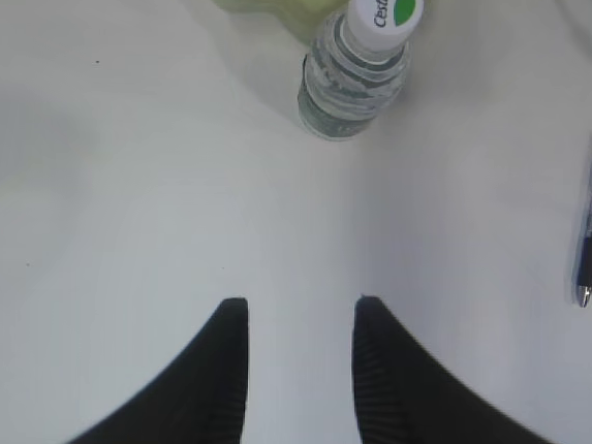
Prompt: Need depth of point [450, 424] from the camera.
[A] 0.071 m
[B] 0.036 m
[C] 0.026 m
[D] 0.051 m
Response: A

Prompt: How far away does point [18, 290] sit from the point where this was shot?
[A] 0.037 m
[B] 0.385 m
[C] 0.081 m
[D] 0.176 m
Response: B

Prompt: Estimate the distance between the camera and point [185, 276].
[A] 0.390 m
[B] 0.612 m
[C] 0.960 m
[D] 0.248 m
Response: A

Prompt: what is distance of point [564, 20] to the camera
[A] 0.773 m
[B] 0.216 m
[C] 0.408 m
[D] 0.114 m
Response: C

